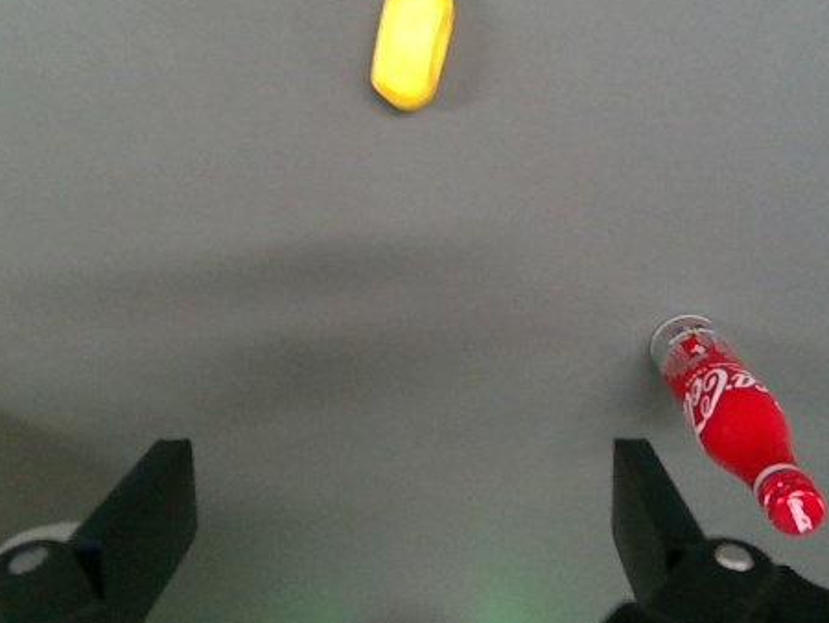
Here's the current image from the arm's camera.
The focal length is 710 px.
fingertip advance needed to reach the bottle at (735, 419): 226 mm.
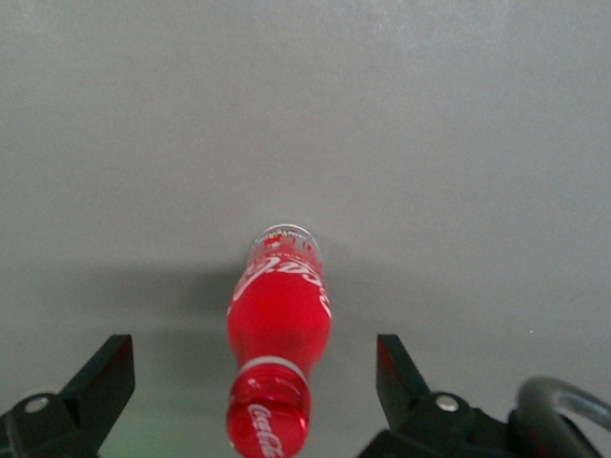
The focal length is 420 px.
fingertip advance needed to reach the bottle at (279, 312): 14 mm.
